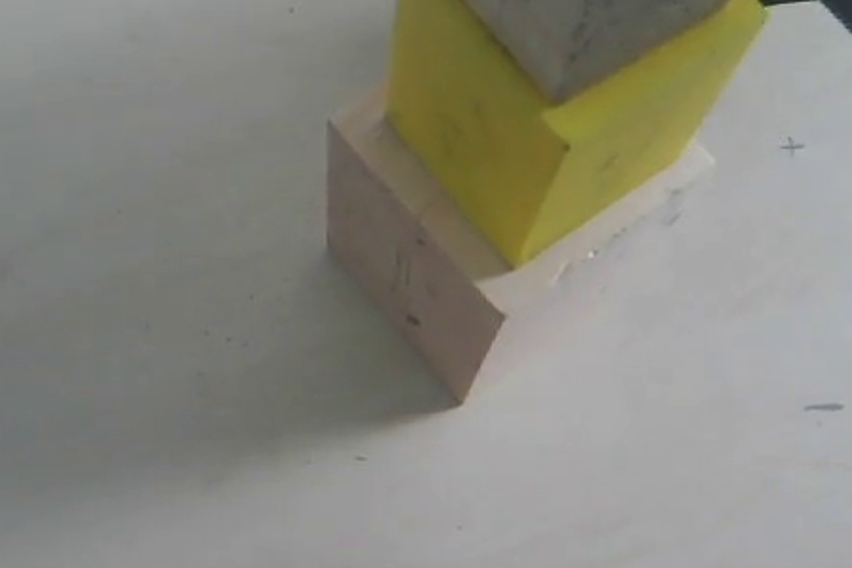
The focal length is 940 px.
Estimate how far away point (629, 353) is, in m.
0.33
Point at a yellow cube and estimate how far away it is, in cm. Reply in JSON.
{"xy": [530, 168], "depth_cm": 21.5}
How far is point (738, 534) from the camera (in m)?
0.31
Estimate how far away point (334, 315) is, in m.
0.33
